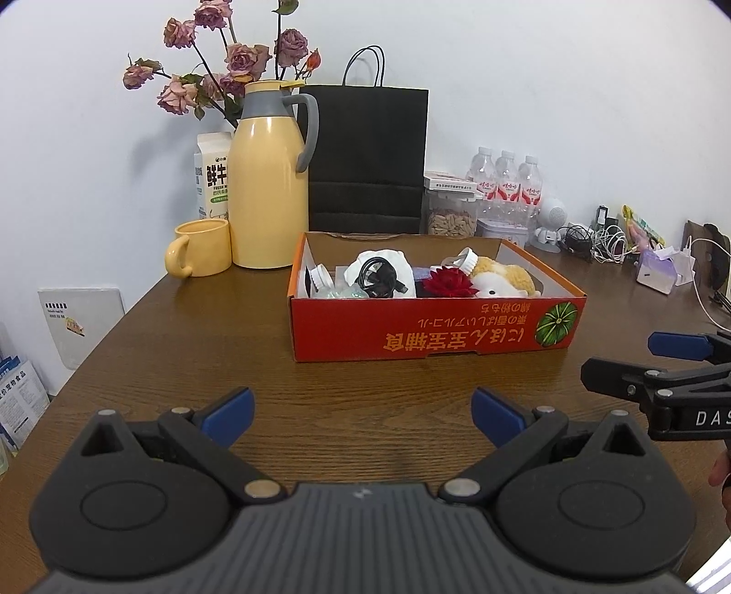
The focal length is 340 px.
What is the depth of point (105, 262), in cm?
77.8
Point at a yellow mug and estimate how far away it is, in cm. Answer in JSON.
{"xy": [199, 250], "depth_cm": 49.7}
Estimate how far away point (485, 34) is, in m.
0.58
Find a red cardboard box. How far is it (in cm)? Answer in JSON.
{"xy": [328, 328], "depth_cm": 31.3}
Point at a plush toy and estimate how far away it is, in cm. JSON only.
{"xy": [516, 275], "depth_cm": 41.3}
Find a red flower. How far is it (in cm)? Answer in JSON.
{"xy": [447, 281], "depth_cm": 36.0}
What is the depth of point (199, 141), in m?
0.53
